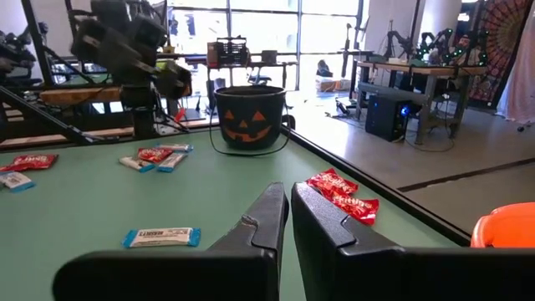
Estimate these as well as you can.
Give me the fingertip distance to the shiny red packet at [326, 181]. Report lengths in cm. about 35.2 cm
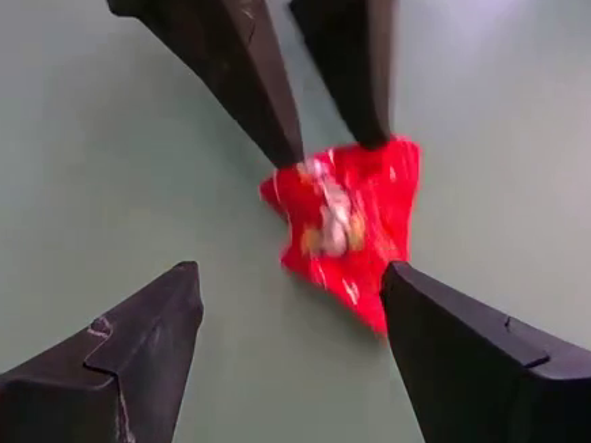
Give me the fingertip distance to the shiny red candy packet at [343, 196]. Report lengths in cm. about 4.2 cm
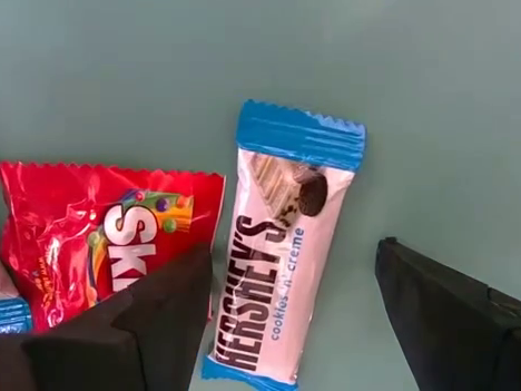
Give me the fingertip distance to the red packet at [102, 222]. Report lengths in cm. about 5.9 cm
